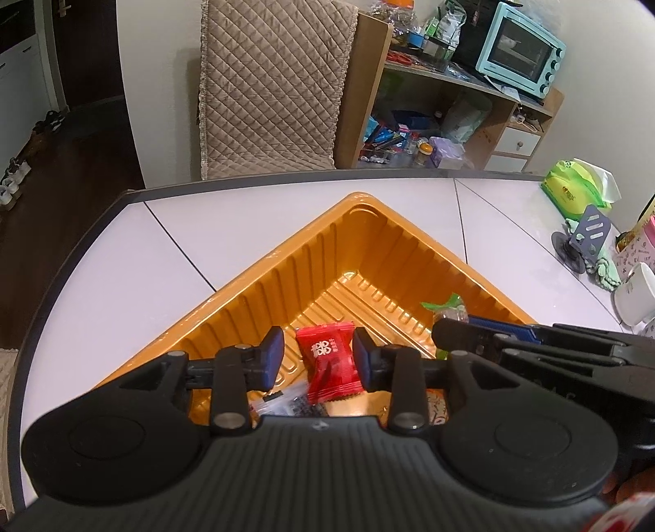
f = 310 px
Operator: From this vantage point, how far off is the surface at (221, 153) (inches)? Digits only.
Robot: 35.1
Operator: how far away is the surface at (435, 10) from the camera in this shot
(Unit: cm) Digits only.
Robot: 80.8
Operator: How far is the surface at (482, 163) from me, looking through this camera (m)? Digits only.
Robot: 1.052
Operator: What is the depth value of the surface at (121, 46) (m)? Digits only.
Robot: 0.676
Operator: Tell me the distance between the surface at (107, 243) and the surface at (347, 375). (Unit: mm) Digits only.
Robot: 272
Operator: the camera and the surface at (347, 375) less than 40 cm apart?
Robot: yes
